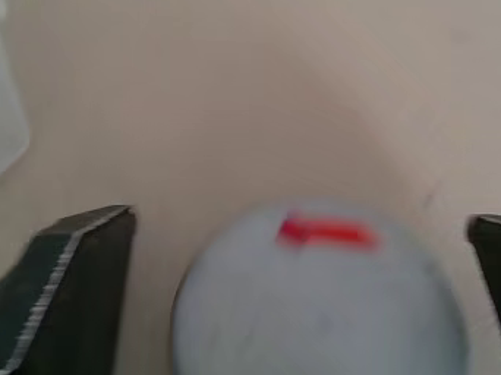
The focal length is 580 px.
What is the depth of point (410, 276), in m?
0.091
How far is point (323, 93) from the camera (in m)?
0.164
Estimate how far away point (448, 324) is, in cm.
8.7
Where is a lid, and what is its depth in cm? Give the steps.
Position in the image: (320, 331)
Edge pixels: (172, 328), (467, 361)
Size in the image = sqrt((467 - 172)^2 + (361 - 328)^2) = 297 px
Real size: about 4.4 cm
Distance from the camera = focal length * real size / size in the image = 580 * 4.4 / 297 = 8.6 cm
